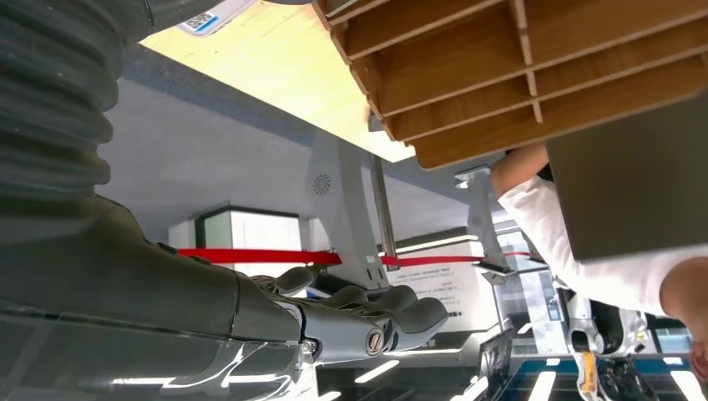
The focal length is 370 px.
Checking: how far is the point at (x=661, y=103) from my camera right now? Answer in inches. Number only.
9.0
